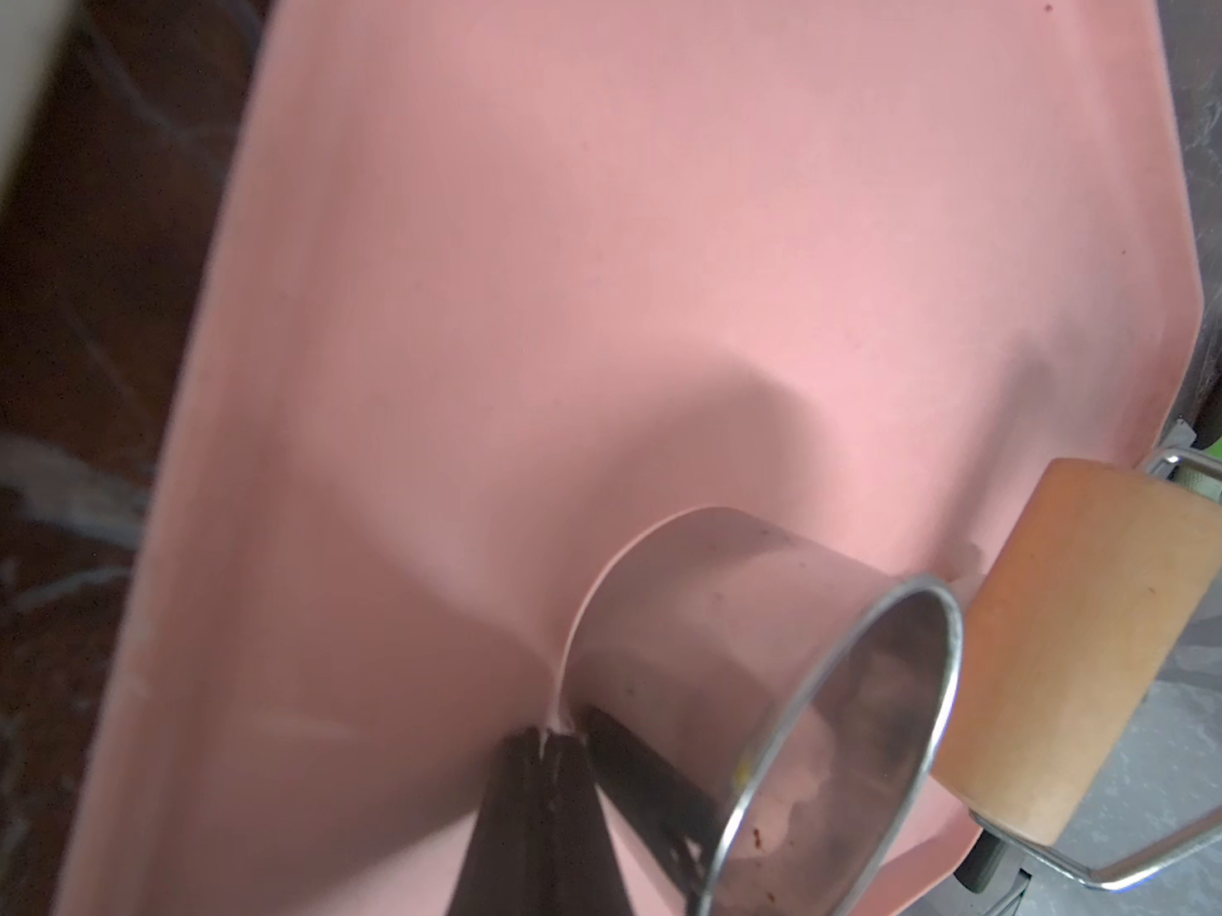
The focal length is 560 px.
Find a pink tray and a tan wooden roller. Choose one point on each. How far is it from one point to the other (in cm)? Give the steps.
Pink tray: at (668, 233), depth ≈ 8.1 cm
Tan wooden roller: at (1115, 551), depth ≈ 14.5 cm
Offset across the image ≈ 14.2 cm
Depth offset = 14.5 − 8.1 = 6.4 cm
Total distance = √(offset across the image² + depth offset²) = √(14.2² + 6.4²) = 15.6 cm
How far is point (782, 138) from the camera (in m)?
0.087
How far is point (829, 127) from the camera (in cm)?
9.3
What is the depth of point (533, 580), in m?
0.088
